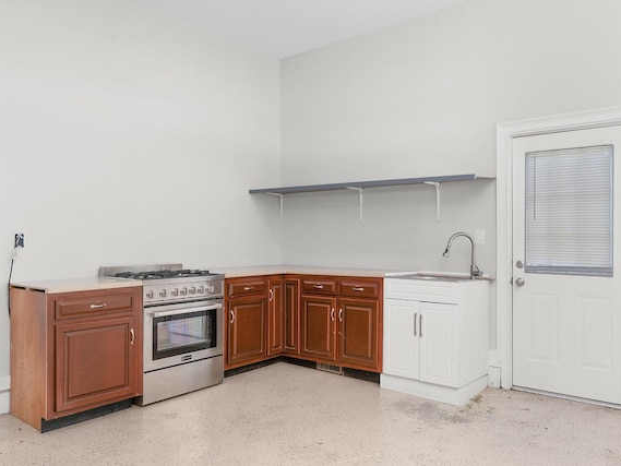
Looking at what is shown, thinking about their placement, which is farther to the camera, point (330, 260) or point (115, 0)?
point (330, 260)

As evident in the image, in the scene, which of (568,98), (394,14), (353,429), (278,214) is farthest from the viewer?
(278,214)

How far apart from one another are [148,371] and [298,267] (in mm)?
1867

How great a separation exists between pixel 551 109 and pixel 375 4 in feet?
5.61

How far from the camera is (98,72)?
157 inches

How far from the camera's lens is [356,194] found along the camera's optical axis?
198 inches

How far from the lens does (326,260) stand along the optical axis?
525 centimetres

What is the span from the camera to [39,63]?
3635 millimetres

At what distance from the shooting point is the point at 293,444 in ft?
9.65

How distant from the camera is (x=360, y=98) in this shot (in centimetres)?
500

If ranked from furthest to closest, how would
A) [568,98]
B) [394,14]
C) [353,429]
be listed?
[394,14]
[568,98]
[353,429]

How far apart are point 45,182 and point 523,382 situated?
3.97 meters

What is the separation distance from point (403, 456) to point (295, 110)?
386 centimetres

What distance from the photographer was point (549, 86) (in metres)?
3.85

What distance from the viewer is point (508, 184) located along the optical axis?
405 cm

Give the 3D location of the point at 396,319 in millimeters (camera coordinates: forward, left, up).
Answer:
(4017, -692, -693)

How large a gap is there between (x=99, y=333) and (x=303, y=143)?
3.02 meters

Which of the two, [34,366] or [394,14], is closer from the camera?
[34,366]

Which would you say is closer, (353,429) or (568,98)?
(353,429)

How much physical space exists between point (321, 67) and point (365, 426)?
144 inches

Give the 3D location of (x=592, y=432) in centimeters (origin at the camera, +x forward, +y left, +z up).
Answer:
(313, -177, -125)

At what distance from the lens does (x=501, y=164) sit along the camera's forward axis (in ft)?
13.4

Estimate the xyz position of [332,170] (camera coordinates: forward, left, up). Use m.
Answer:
(5.25, -0.23, 0.65)
